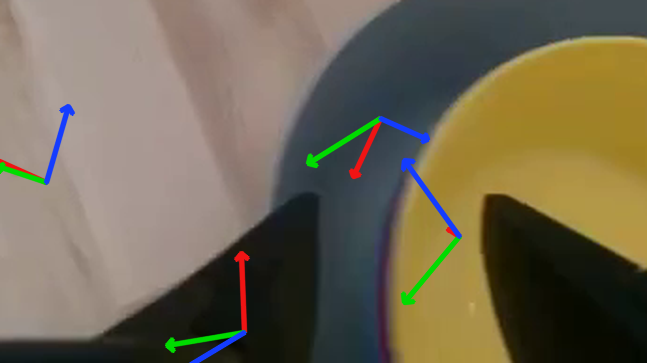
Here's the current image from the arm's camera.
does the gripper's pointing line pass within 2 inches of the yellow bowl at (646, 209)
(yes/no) no
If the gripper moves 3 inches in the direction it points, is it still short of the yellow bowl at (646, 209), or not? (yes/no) no
